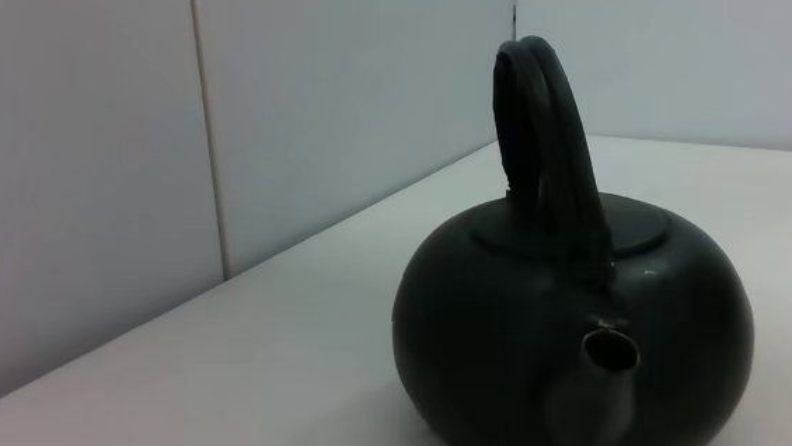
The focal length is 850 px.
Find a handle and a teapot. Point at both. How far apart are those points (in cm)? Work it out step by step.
Handle: at (545, 160), depth ~ 27.0 cm
Teapot: at (574, 324), depth ~ 26.8 cm
Offset in the image plane ~ 5.2 cm
Depth offset = 27.0 - 26.8 = 0.2 cm
Straight-line distance = sqrt(offset in the image plane**2 + depth offset**2) = sqrt(5.2**2 + 0.2**2) = 5.2 cm
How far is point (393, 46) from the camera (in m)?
0.62
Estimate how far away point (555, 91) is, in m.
0.27
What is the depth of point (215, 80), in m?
0.48
